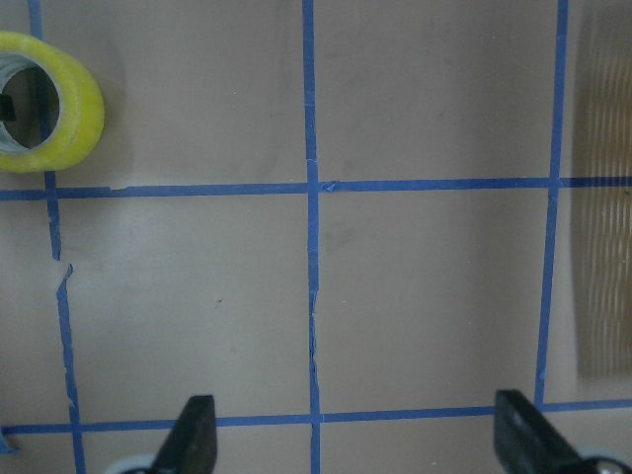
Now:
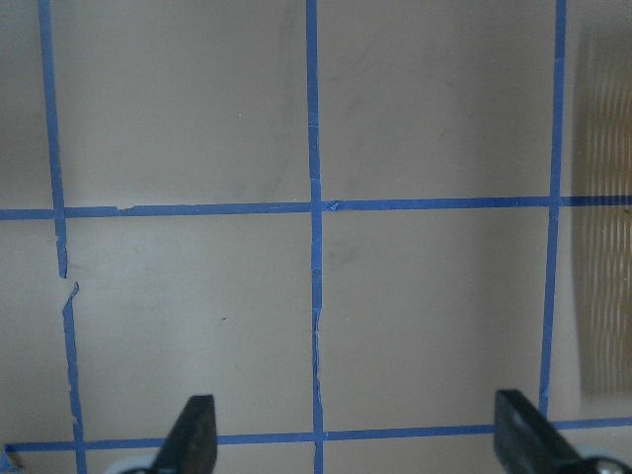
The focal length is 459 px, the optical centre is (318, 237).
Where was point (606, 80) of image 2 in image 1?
[609, 58]
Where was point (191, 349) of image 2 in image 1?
[186, 331]
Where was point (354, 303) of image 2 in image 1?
[350, 285]
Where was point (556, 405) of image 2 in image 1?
[552, 386]
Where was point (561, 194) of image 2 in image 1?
[561, 174]
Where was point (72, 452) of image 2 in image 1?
[69, 434]
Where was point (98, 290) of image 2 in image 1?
[92, 272]
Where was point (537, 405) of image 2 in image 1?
[534, 390]
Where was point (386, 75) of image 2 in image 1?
[384, 52]
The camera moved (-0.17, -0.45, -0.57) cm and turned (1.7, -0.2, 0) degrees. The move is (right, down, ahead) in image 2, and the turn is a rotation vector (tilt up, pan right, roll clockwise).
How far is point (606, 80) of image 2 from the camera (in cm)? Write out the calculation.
In image 1: (609, 58)
Lens distortion: small
Without the rotation = (609, 58) rotated by (-1.7, 0.2, 0) degrees = (608, 73)
Disparity in y = 73 - 80 = -7 px, too small to triangulate
Depth ≈ 44.3 cm
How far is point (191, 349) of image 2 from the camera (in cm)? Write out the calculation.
In image 1: (186, 331)
Lens distortion: small
Without the rotation = (186, 331) rotated by (-1.7, 0.2, 0) degrees = (187, 345)
Disparity in x = 187 - 191 = -4 px, too small to triangulate
Depth ≈ 46.0 cm
